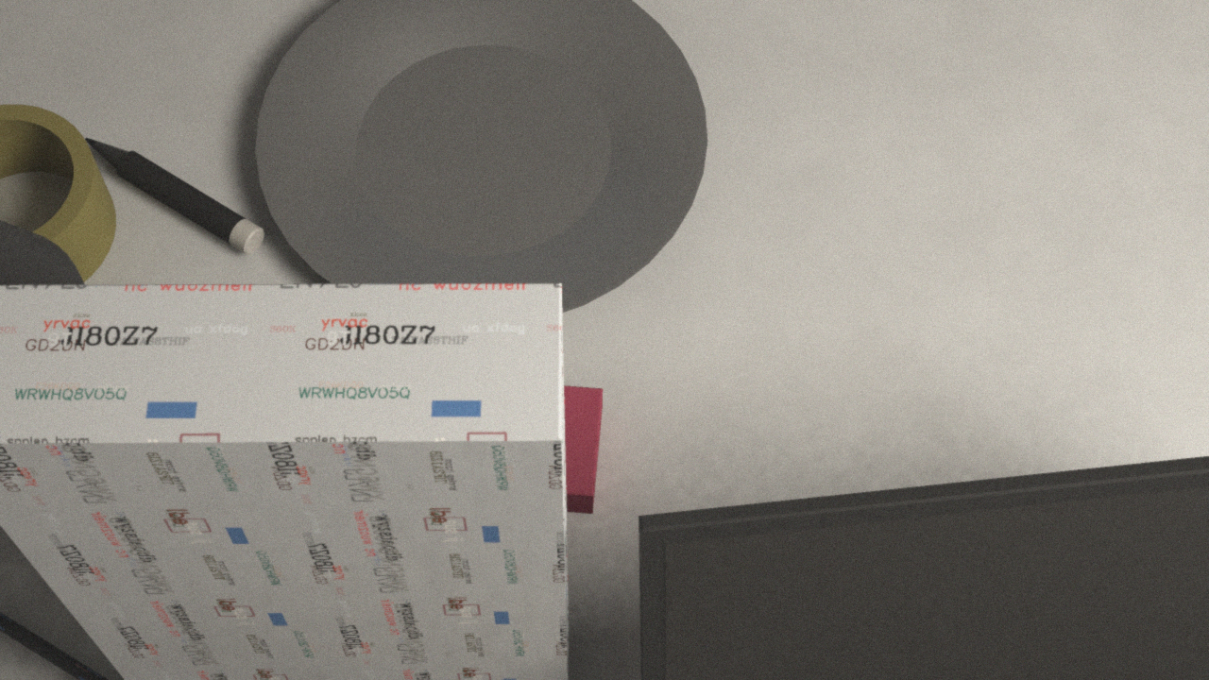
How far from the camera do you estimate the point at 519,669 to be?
70.0 cm

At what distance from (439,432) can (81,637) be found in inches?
14.39

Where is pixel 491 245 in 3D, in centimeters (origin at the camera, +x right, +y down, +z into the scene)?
(-6.0, -5.0, 89.0)

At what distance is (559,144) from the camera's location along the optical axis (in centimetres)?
92.1

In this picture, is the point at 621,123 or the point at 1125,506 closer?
the point at 1125,506

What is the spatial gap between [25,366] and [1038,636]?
1.335ft

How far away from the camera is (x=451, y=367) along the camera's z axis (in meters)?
0.51

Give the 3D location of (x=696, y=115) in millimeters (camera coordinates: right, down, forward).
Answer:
(50, -122, 914)

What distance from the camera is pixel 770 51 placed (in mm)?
959

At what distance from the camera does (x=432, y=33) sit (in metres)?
0.95

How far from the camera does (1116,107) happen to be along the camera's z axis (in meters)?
0.94

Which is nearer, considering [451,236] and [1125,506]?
[1125,506]

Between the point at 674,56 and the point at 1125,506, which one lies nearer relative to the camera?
the point at 1125,506

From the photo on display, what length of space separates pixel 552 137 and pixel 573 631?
0.28 meters

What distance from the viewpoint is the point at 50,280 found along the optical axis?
25.43 inches

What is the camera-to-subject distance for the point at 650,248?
0.87 m

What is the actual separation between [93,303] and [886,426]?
44.6cm
